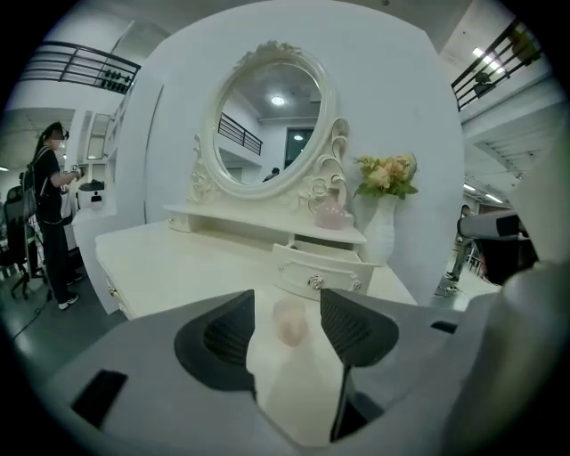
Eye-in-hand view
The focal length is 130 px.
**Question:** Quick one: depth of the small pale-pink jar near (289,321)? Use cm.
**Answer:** Roughly 14.1 cm

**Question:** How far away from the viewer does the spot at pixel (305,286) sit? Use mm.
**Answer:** Roughly 201 mm

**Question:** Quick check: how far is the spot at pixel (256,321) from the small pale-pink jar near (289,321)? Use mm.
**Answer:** Roughly 50 mm

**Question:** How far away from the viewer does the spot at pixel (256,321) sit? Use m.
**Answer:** Roughly 0.158 m

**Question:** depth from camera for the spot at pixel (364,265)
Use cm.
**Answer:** Roughly 18.2 cm

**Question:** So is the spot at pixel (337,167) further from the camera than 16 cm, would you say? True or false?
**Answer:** True

